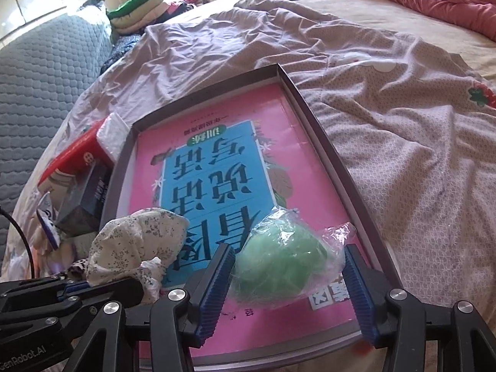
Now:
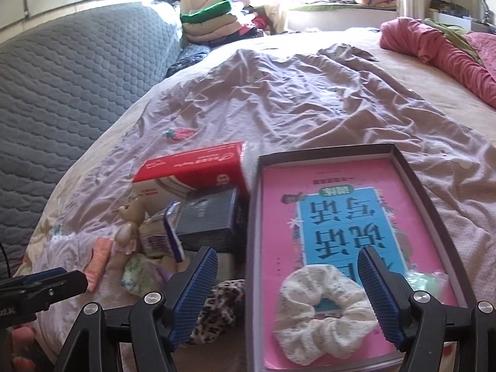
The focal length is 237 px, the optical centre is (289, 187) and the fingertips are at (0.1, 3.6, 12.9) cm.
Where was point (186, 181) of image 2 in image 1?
[65, 170]
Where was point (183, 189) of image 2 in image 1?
[67, 179]
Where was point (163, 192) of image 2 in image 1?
[58, 187]
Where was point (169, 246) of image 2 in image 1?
[47, 236]
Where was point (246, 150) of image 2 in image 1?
[110, 121]
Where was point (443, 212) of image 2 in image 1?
[346, 129]
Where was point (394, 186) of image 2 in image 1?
[278, 111]
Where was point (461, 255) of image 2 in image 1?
[371, 186]
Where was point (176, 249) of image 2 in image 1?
[52, 237]
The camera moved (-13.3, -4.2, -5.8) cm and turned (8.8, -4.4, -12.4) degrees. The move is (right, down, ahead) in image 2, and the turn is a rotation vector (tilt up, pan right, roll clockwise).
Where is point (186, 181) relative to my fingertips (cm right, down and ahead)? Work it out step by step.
Match in image 1: (65, 170)
Lens distortion: too large to triangulate
Depth: about 29.0 cm
Right of the camera: about -13.6 cm
Down from the camera: about -0.8 cm
From the fingertips = (right, down, depth) - fingertips = (-13.6, -0.8, 29.0) - (0.1, 3.6, 12.9) = (-13.7, -4.4, 16.1) cm
Would closing now pinch that exact spot? no
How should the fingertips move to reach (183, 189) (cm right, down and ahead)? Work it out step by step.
Match in image 1: (67, 179)
Lens distortion: too large to triangulate
Depth: about 29.5 cm
Right of the camera: about -14.2 cm
Down from the camera: about 0.3 cm
From the fingertips = (right, down, depth) - fingertips = (-14.2, 0.3, 29.5) - (0.1, 3.6, 12.9) = (-14.3, -3.3, 16.6) cm
Would closing now pinch that exact spot? no
